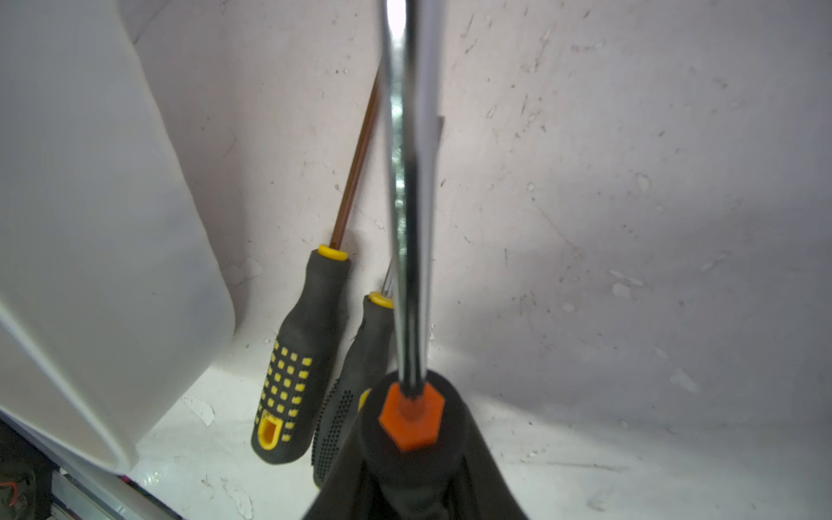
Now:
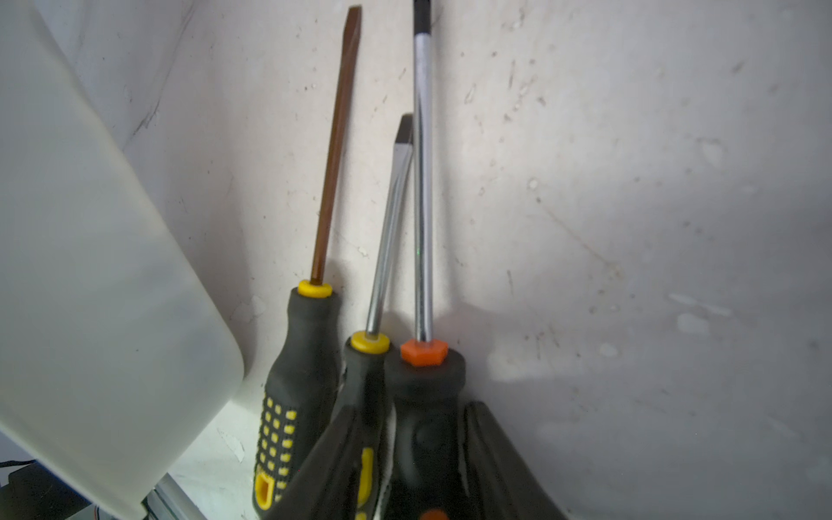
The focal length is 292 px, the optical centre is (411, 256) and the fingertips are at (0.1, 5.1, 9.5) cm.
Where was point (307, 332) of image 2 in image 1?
[326, 289]
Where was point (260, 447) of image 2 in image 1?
[269, 393]
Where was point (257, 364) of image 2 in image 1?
[247, 325]
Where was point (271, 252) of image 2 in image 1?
[277, 217]
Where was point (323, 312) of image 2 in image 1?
[341, 273]
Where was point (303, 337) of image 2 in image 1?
[322, 293]
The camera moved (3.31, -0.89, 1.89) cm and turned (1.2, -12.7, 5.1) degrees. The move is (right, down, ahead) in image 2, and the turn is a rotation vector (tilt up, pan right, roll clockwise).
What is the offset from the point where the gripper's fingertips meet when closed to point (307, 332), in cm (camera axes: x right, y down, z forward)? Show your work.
Same point in image 1: (326, 289)
Lens distortion: small
Corrected for the turn = (326, 289) rotated by (-1.2, 12.7, -5.1) degrees = (396, 298)
Parallax in x = 396 - 307 = 89 px
Pixels from centre = 396 - 411 = -15 px
Depth = (focal length · move right - pixels from centre · move ahead) / parallax = (292 · 3.31 - (-15) · 1.89) / 89 = (966.52 - (-28.35)) / 89 = 994.87 / 89 = 11.2 cm
Right of the camera ≈ -4.0 cm
Down from the camera ≈ 2.7 cm
From the fingertips = (right, down, depth) - fingertips = (-4.0, 2.7, 11.2) - (0.1, 5.1, 9.5) = (-4.1, -2.4, 1.7) cm
Between the fingers? no
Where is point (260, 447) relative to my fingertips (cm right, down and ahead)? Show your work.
Same point in image 1: (269, 393)
Lens distortion: small
Corrected for the turn = (269, 393) rotated by (-1.2, 12.7, -5.1) degrees = (353, 399)
Parallax in x = 353 - 260 = 93 px
Pixels from centre = 353 - 411 = -58 px
Depth = (focal length · move right - pixels from centre · move ahead) / parallax = (292 · 3.31 - (-58) · 1.89) / 93 = (966.52 - (-109.62)) / 93 = 1076.14 / 93 = 11.6 cm
Right of the camera ≈ -6.0 cm
Down from the camera ≈ 7.1 cm
From the fingertips = (right, down, depth) - fingertips = (-6.0, 7.1, 11.6) - (0.1, 5.1, 9.5) = (-6.1, 2.0, 2.1) cm
Between the fingers? no
